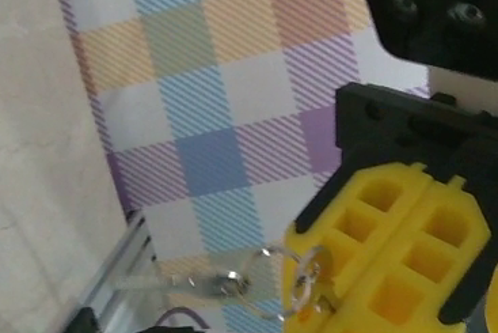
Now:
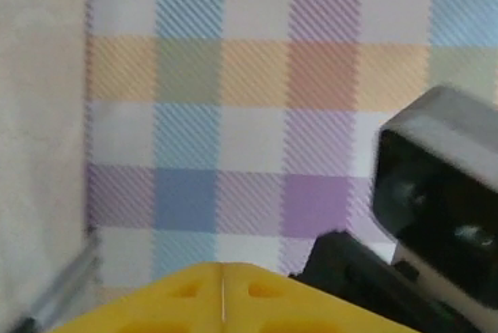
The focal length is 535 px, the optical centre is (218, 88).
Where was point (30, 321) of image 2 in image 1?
[86, 310]
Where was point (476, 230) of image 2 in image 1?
on the gripper
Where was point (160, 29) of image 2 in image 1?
[141, 7]
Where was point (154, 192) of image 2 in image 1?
[181, 163]
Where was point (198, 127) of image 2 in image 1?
[204, 90]
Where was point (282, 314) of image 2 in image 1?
on the gripper
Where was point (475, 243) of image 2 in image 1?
on the gripper
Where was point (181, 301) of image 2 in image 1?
on the gripper
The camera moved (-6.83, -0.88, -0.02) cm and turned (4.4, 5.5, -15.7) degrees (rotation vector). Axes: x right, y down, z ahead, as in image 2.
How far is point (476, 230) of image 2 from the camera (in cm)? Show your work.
Same point in image 1: it moves with the camera, so can't triangulate
Estimated depth ≈ 12.7 cm
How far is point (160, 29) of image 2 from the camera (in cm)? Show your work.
Same point in image 1: (141, 7)
Lens distortion: small
Without the rotation = (141, 7) rotated by (-4.4, -5.5, 15.7) degrees = (109, 22)
Disparity in x = 109 - 160 = -51 px
Pixels from centre = 109 - 218 = -109 px
Depth = (focal length * move right - pixels from centre * move ahead) / disparity = (535 * (-6.83) - (-109) * (-0.02)) / (-51) = (-3654.05 - 2.18) / (-51) = -3656.23 / (-51) = 71.7 cm
